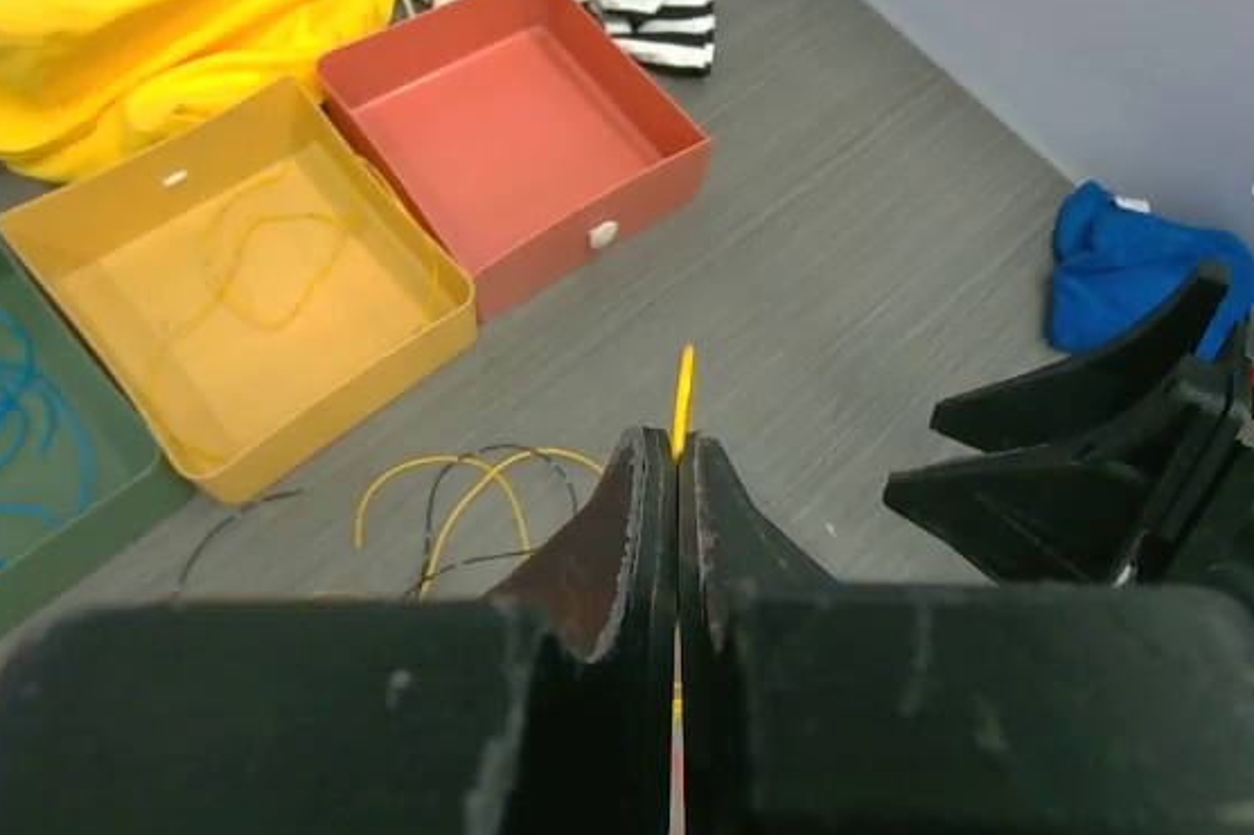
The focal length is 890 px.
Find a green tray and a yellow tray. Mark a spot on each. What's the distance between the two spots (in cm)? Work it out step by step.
Green tray: at (138, 490), depth ≈ 44.6 cm
Yellow tray: at (249, 280), depth ≈ 55.6 cm
Gap in the image plane ≈ 11.4 cm
Depth gap = 55.6 - 44.6 = 11.0 cm
Distance = √(gap in the image plane² + depth gap²) = √(11.4² + 11.0²) = 15.8 cm
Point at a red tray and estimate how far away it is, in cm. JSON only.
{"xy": [535, 147], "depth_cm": 63.1}
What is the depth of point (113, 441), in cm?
50.0
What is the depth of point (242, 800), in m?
0.030
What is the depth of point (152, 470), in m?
0.444
